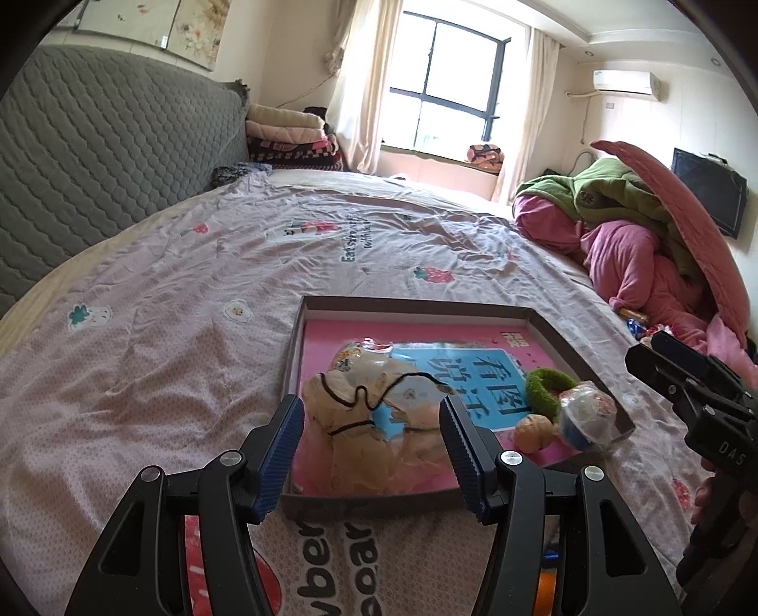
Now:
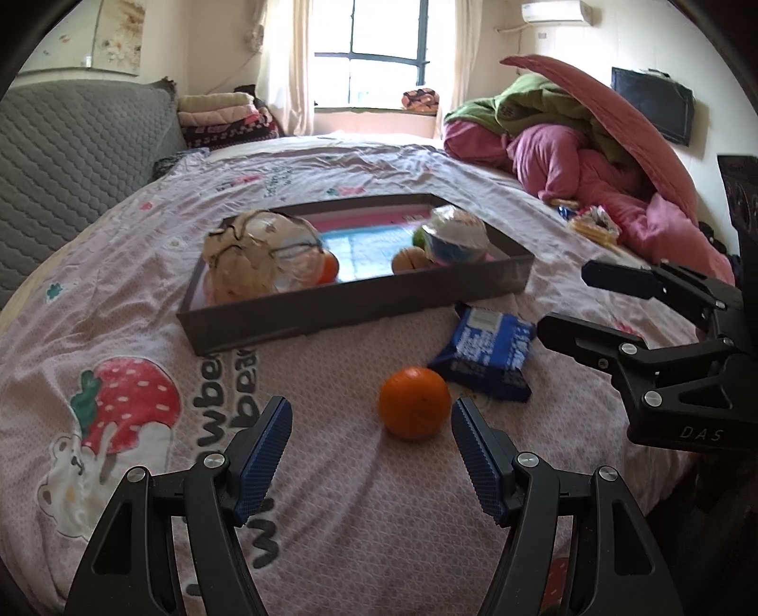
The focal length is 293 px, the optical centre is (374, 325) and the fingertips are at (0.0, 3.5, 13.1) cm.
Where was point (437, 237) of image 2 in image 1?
[581, 430]
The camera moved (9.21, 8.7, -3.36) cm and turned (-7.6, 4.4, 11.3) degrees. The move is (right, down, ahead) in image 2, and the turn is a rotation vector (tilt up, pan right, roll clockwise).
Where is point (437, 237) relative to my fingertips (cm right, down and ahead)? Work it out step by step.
Match in image 1: (581, 430)
Lens distortion: too large to triangulate
Estimated depth ≈ 20.2 cm
Right of the camera ≈ 4.6 cm
Down from the camera ≈ -6.4 cm
Offset = (right, down, depth) - fingertips = (4.6, -6.4, 20.2) - (0.0, 3.5, 13.1) = (4.6, -9.9, 7.1) cm
If I closed now, would that point be between the fingertips? no
